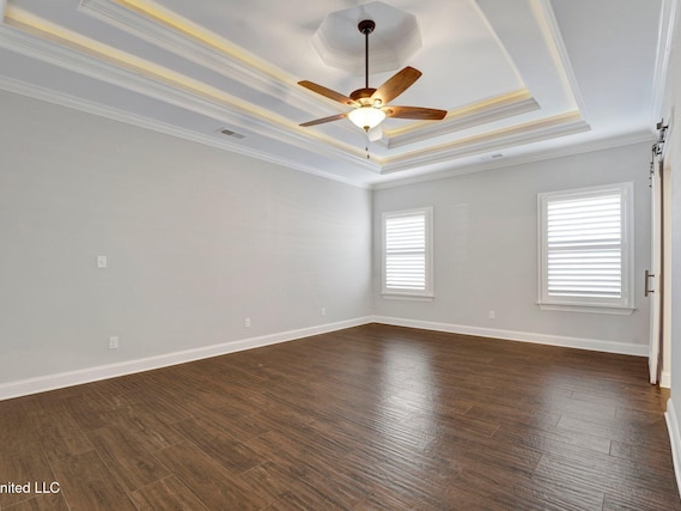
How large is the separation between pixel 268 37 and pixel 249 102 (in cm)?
107

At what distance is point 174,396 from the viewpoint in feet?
10.6

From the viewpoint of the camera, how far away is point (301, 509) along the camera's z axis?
178 cm

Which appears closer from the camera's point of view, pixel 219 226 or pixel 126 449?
pixel 126 449

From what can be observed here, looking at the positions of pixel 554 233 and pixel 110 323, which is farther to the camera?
pixel 554 233

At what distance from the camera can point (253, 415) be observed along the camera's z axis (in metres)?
2.84

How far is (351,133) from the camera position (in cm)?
503

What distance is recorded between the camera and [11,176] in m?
3.22

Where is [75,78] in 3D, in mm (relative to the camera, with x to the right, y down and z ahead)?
(-2378, -1591, 3161)

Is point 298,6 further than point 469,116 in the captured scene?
No

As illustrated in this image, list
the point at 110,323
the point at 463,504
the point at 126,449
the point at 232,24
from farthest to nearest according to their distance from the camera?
the point at 110,323 → the point at 232,24 → the point at 126,449 → the point at 463,504

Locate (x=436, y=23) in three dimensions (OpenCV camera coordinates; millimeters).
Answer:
(793, -1923, 2941)

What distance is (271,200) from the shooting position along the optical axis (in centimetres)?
542

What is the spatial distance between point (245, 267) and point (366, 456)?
340 cm

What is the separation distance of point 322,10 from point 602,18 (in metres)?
2.00

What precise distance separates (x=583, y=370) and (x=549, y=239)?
194cm

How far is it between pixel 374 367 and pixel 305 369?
0.79 metres

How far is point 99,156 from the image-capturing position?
148 inches

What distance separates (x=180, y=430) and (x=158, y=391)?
945 millimetres

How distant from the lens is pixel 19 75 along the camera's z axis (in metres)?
3.12

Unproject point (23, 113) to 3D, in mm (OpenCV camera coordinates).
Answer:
(-2977, -1336, 3297)

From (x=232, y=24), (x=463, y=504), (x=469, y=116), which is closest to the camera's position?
(x=463, y=504)

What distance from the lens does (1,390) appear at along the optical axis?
10.3 ft
